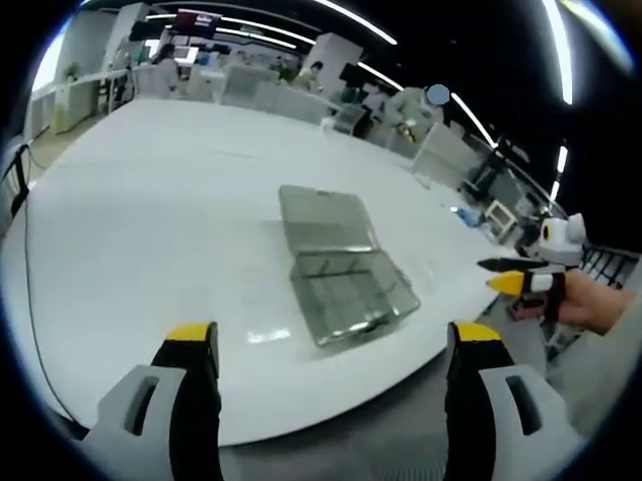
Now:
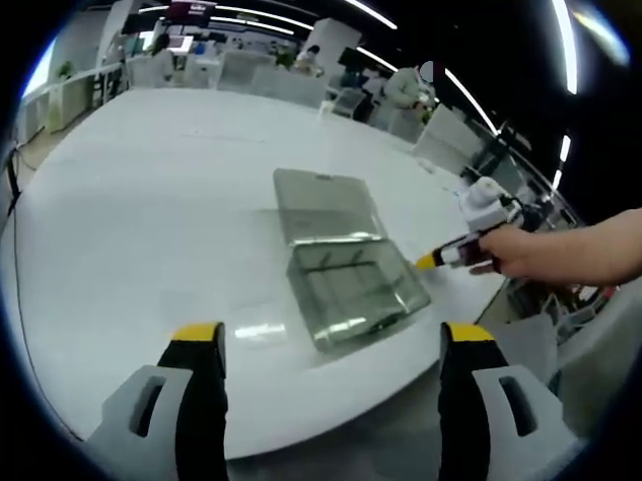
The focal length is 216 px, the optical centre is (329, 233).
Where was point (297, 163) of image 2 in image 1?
[299, 179]
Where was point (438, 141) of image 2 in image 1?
[435, 157]
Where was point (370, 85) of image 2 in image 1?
[370, 101]
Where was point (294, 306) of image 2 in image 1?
[295, 308]
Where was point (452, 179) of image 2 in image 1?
[449, 194]
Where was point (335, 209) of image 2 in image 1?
[333, 222]
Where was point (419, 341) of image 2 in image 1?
[411, 342]
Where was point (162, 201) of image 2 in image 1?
[175, 210]
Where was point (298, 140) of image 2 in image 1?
[300, 157]
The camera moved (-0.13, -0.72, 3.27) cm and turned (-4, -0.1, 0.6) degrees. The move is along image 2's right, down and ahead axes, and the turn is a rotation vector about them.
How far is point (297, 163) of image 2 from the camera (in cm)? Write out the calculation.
Match in image 1: (299, 179)
Lens distortion: small
With the camera's turn undone = (299, 179) rotated by (4, 0.1, -0.6) degrees = (298, 163)
Parallax in x = 298 - 297 = 1 px, too small to triangulate
Depth ≈ 48.7 cm
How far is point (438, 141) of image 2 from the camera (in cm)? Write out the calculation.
Match in image 1: (435, 157)
Lens distortion: too large to triangulate
Depth ≈ 114.0 cm
